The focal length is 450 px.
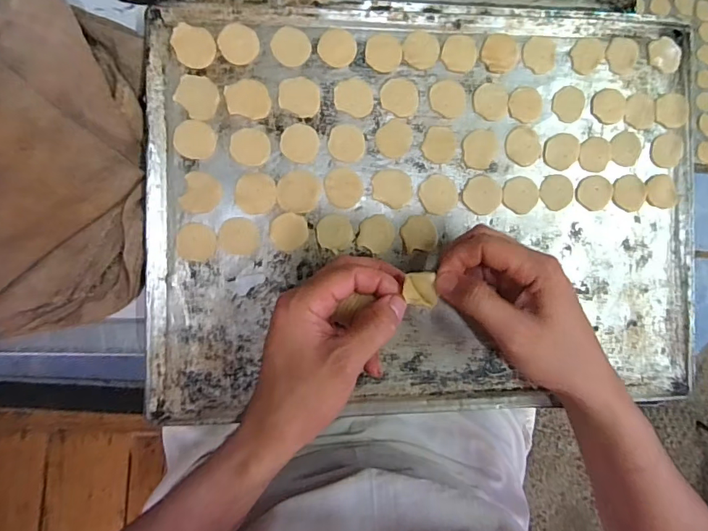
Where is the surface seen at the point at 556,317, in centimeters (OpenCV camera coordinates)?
(13.1, 3.3, 28.0)

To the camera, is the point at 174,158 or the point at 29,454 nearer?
the point at 174,158

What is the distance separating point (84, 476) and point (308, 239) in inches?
36.26

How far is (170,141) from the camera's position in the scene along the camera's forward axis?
14.82 inches

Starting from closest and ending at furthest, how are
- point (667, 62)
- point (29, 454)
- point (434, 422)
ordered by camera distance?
1. point (667, 62)
2. point (434, 422)
3. point (29, 454)

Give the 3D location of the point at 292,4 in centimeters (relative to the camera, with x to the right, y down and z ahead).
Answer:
(-4.8, -21.3, 37.1)

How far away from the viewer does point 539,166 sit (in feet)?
1.222

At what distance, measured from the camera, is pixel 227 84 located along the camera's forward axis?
1.236ft

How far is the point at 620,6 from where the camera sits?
0.381m

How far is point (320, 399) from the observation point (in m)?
0.283

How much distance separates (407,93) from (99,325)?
1.033ft

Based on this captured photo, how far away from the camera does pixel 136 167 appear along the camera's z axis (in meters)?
0.380

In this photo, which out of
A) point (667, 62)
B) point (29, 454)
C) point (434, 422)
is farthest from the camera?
point (29, 454)

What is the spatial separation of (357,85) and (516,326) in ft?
0.766

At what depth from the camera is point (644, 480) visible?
1.009ft

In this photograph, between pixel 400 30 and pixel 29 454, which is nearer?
pixel 400 30

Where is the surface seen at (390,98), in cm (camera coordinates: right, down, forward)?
(3.2, -14.0, 37.5)

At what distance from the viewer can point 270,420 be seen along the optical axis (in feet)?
0.931

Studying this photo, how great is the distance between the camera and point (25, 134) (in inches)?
14.24

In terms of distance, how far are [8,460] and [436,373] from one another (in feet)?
3.356

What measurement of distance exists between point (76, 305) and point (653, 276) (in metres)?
0.482

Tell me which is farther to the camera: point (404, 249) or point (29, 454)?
point (29, 454)

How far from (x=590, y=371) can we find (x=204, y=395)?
28.9 centimetres
